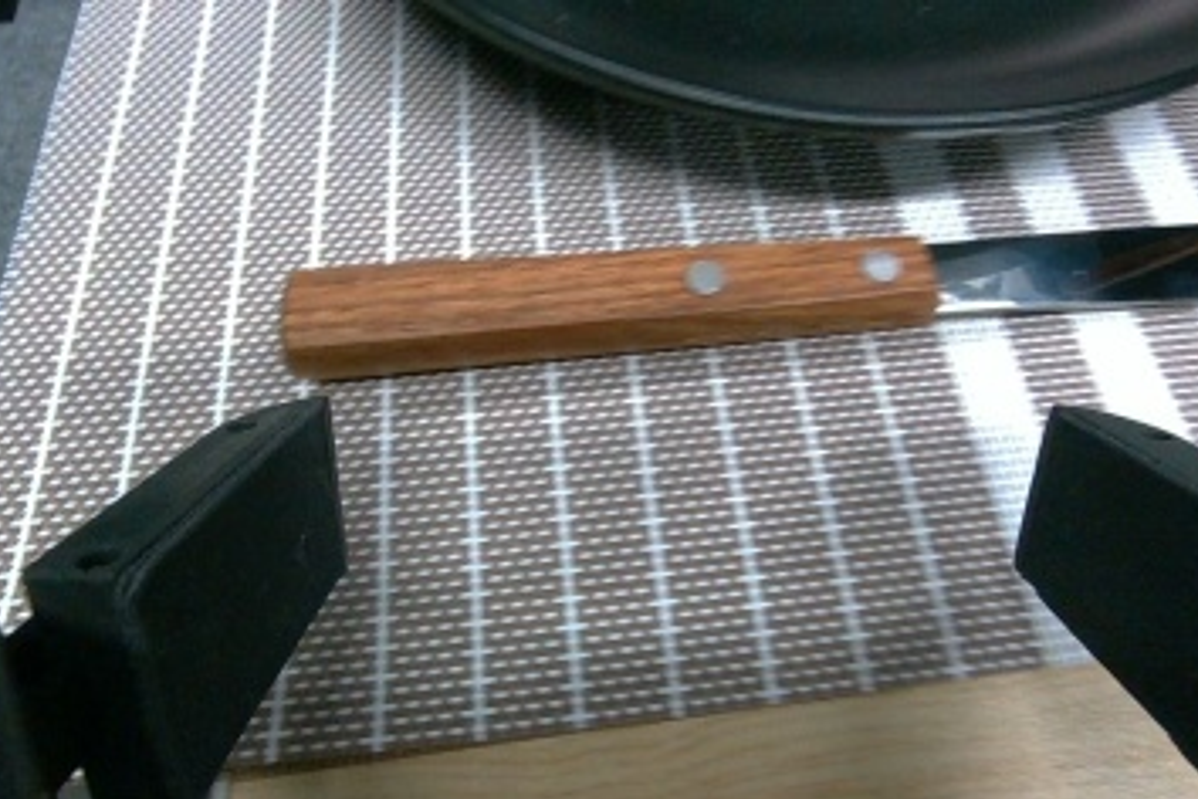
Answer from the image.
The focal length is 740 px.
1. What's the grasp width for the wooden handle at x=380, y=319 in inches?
~0.6 inches
